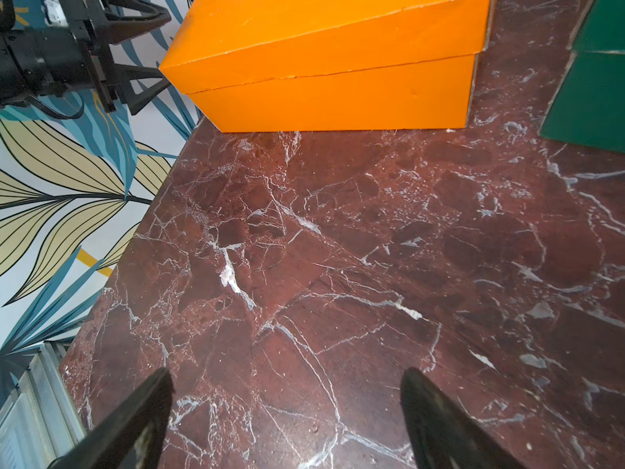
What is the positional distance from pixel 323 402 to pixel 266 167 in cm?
25.7

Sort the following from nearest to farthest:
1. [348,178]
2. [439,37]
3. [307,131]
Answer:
[439,37], [348,178], [307,131]

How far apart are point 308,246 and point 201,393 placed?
0.604ft

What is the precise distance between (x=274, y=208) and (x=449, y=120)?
0.646 feet

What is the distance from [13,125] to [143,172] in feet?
0.58

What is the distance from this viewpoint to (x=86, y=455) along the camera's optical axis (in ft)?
0.18

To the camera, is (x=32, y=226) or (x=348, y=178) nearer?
(x=348, y=178)

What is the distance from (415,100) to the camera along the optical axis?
247mm

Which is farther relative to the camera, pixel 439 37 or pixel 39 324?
pixel 39 324

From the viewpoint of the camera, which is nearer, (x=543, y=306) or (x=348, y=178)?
(x=543, y=306)

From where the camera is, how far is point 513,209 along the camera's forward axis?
229 millimetres

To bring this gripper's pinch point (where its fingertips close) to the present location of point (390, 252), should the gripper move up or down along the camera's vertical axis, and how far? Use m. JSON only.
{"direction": "up", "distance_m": 0.034}

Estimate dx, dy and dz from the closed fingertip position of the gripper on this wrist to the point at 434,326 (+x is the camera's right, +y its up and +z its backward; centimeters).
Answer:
(10.4, -1.8, -12.5)

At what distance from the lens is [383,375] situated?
0.22 meters

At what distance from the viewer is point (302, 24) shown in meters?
0.22

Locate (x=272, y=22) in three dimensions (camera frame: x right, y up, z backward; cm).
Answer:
(-3.9, 18.5, -24.1)

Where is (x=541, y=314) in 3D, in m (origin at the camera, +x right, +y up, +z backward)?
(0.157, -0.052, -0.201)

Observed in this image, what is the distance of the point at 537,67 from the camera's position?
10.29 inches

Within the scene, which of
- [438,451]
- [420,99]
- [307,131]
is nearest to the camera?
[438,451]

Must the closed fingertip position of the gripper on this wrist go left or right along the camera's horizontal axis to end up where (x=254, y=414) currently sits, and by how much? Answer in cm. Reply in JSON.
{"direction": "left", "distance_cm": 4.6}

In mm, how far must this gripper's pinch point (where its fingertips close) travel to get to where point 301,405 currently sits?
165

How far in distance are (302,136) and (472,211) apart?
208 mm

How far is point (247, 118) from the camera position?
0.35 metres

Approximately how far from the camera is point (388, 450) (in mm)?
203

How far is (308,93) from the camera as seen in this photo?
0.28 m

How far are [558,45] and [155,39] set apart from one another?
1.739 ft

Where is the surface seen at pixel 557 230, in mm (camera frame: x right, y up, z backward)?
(178, 3, -214)
